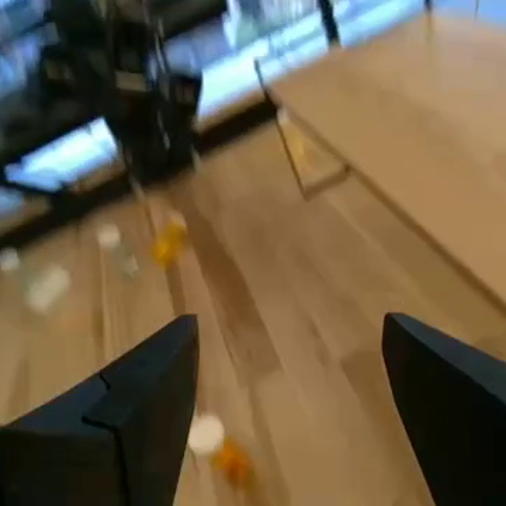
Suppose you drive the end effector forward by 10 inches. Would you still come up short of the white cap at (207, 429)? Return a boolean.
false
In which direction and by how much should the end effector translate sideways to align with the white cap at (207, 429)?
left 1.7 inches
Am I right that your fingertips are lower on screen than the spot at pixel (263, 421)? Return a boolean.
false
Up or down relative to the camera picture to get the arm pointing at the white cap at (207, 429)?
down
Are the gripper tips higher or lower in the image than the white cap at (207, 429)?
higher
